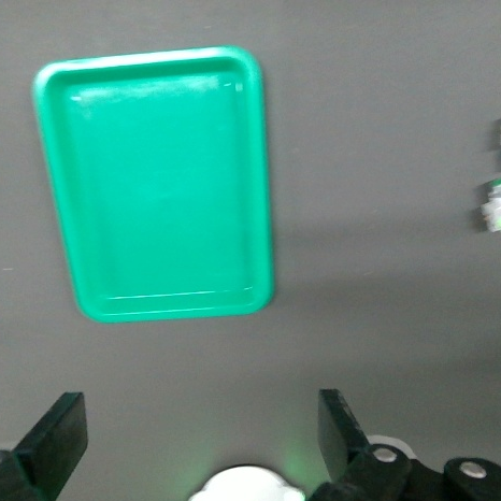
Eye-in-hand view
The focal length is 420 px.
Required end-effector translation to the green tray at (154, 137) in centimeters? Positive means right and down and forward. [-8.6, -18.8, 37.6]
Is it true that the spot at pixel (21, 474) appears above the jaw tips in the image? no
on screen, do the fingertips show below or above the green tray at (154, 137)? below
